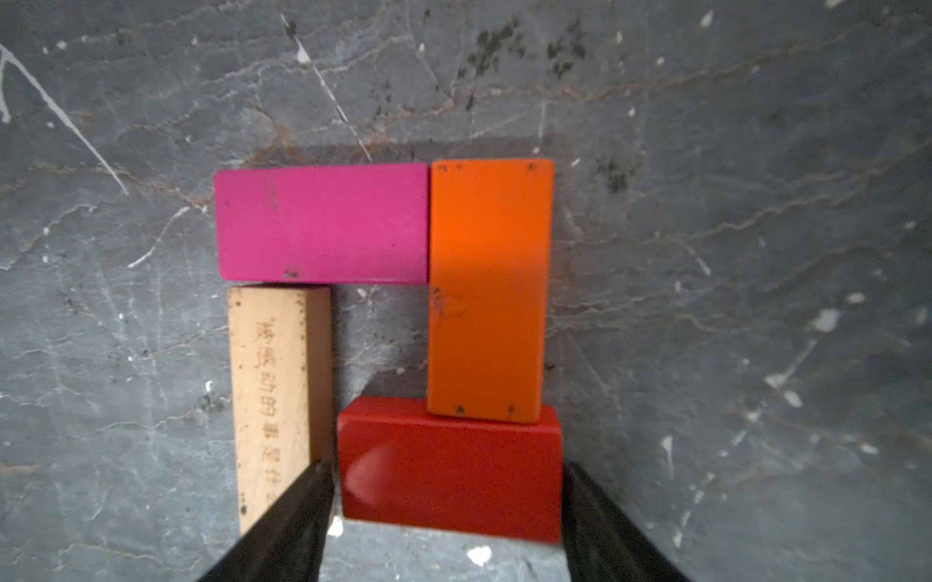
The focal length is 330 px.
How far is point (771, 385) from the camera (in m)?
0.09
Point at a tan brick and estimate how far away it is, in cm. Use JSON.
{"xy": [274, 393], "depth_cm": 9.4}
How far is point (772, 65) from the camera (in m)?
0.08
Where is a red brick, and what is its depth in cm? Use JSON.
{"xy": [449, 468], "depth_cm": 8.6}
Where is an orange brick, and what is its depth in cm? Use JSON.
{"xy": [489, 287], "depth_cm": 8.0}
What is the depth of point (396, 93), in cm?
9.3
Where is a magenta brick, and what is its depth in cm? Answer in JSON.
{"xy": [323, 224], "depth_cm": 8.5}
